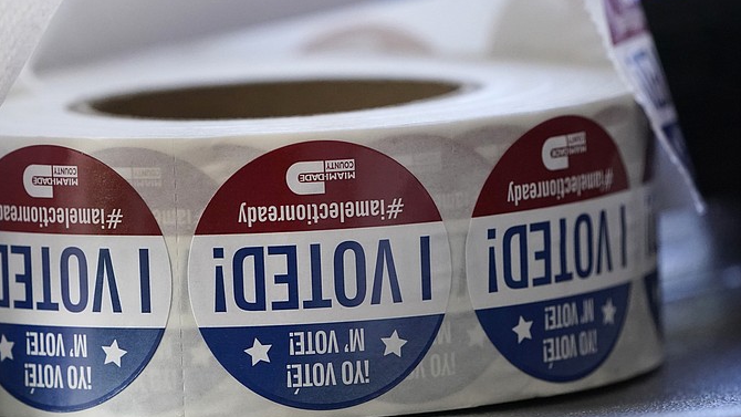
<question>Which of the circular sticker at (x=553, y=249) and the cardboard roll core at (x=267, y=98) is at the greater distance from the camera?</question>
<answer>cardboard roll core</answer>
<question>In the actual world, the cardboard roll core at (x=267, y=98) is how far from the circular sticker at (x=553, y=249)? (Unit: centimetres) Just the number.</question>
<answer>10.3</answer>
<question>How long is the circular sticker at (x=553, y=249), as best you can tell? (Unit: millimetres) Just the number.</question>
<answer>44</answer>
